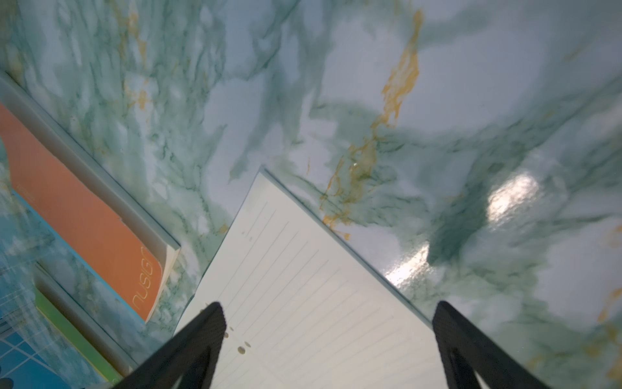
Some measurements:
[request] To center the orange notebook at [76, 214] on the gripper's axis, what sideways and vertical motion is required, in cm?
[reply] Left: 23.5cm, down: 2.4cm.
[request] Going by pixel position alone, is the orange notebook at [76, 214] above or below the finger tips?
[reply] Above.
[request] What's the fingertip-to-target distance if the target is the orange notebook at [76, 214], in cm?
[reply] 26.2cm.
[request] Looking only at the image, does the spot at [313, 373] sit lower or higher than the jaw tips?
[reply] Lower.
